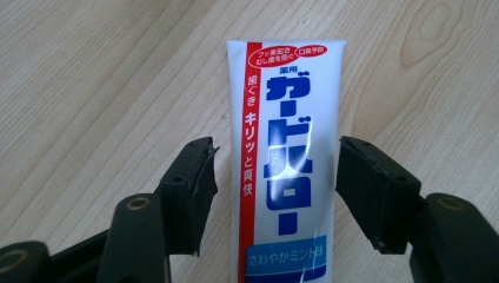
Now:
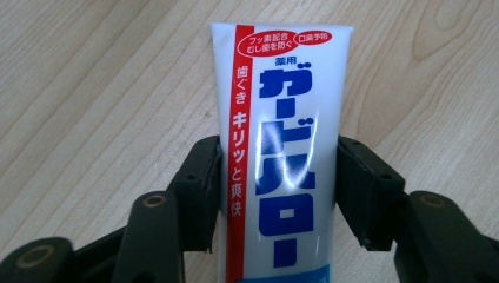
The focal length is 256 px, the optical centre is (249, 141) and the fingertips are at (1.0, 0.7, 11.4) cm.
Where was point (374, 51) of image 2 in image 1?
[367, 60]
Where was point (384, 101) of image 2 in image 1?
[376, 103]
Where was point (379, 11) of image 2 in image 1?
[370, 26]
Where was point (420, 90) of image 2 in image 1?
[409, 93]
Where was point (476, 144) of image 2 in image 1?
[462, 139]
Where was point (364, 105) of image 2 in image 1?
[358, 107]
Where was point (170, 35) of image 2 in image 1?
[192, 52]
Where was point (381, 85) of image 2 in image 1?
[374, 89]
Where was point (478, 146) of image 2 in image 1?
[464, 141]
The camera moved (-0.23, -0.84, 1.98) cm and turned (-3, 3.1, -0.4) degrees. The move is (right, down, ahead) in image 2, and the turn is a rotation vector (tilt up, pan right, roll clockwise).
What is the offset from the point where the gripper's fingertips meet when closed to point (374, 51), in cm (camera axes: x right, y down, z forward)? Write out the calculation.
In image 1: (367, 60)
Lens distortion: small
With the camera's turn undone = (367, 60) rotated by (3, -3.1, 0.4) degrees = (353, 48)
Disparity in x = 353 - 374 = -21 px
Pixels from centre = 353 - 249 = 104 px
Depth = (focal length * move right - pixels from centre * move ahead) / disparity = (256 * (-0.23) - 104 * 1.98) / (-21) = (-58.88 - 205.92) / (-21) = -264.8 / (-21) = 12.6 cm
Right of the camera = (x - centre x) * depth / focal length = (374 - 249) * 12.6 / 256 = 6.2 cm
Down from the camera = (y - centre y) * depth / focal length = (51 - 141) * 12.6 / 256 = -4.4 cm
From the fingertips = (right, down, depth) - fingertips = (6.2, -4.4, 12.6) - (1.0, 0.7, 11.4) = (5.2, -5.1, 1.2) cm
If I closed now, would that point be between the fingertips? no
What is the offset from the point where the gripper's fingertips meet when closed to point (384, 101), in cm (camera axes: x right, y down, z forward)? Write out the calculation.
In image 1: (376, 103)
Lens distortion: small
With the camera's turn undone = (376, 103) rotated by (3, -3.1, 0.4) degrees = (361, 91)
Disparity in x = 361 - 384 = -23 px
Pixels from centre = 361 - 249 = 112 px
Depth = (focal length * move right - pixels from centre * move ahead) / disparity = (256 * (-0.23) - 112 * 1.98) / (-23) = (-58.88 - 221.76) / (-23) = -280.64 / (-23) = 12.2 cm
Right of the camera = (x - centre x) * depth / focal length = (384 - 249) * 12.2 / 256 = 6.4 cm
Down from the camera = (y - centre y) * depth / focal length = (101 - 141) * 12.2 / 256 = -1.9 cm
From the fingertips = (right, down, depth) - fingertips = (6.4, -1.9, 12.2) - (1.0, 0.7, 11.4) = (5.4, -2.6, 0.8) cm
If I closed now, would that point be between the fingertips? no
